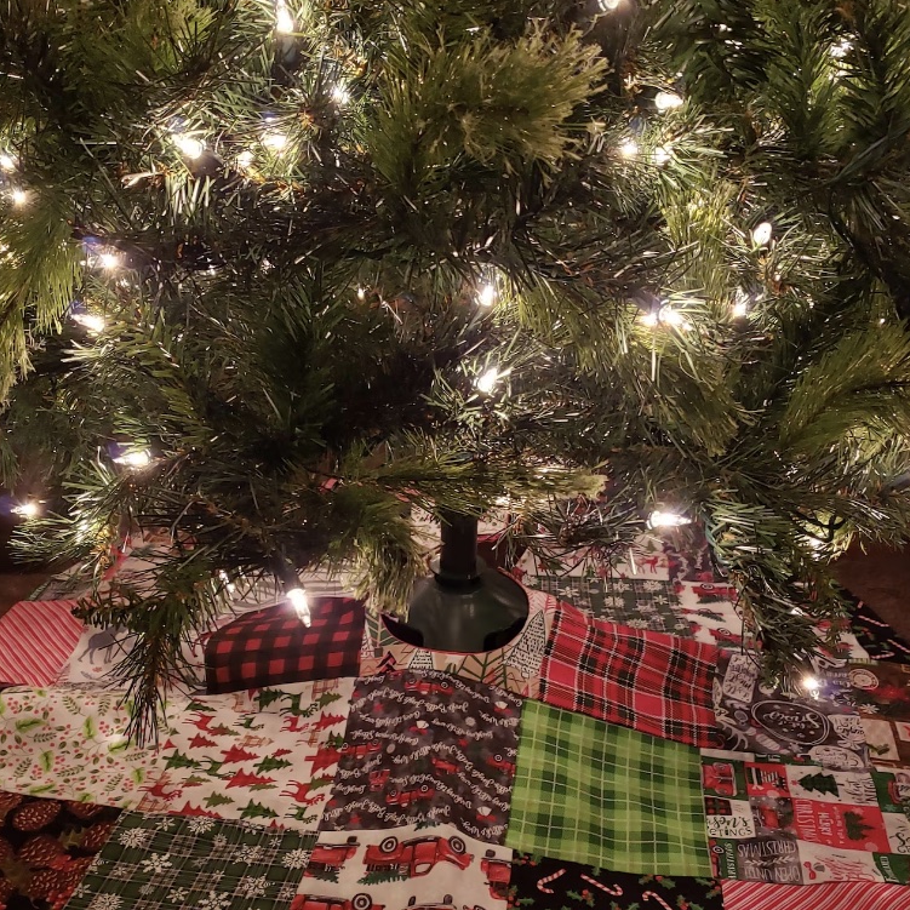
At what distance from the camera does the spot at pixel column 812, row 745 appear, in feet? Roughly is fine.
Answer:
6 feet or so.
Straight-line distance, the tree stand at column 463, row 597 to the spot at pixel column 547, row 70, in feet? Roughly is fine.
Answer:
I get 3 feet.
I want to know how far the tree stand at column 463, row 597 is from the camera. In feet, please. Roughly is fine.
Answer:
It's roughly 6 feet from the lens.
farther from camera: the spot at pixel column 547, row 70 or the spot at pixel column 719, row 734?
Answer:
The farther one is the spot at pixel column 719, row 734.
What's the 3D distance the spot at pixel column 444, row 7 to the spot at pixel column 812, row 745, in feet? Roughly is fine.
Answer:
roughly 4 feet
